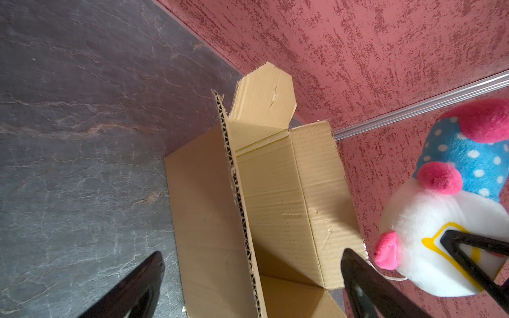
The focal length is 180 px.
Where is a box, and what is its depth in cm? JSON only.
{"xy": [266, 225], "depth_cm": 31.5}
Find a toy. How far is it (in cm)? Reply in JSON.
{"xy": [448, 198], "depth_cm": 18.6}
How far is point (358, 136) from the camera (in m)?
0.825
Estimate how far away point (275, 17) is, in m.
0.401
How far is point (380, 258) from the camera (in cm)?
19.4
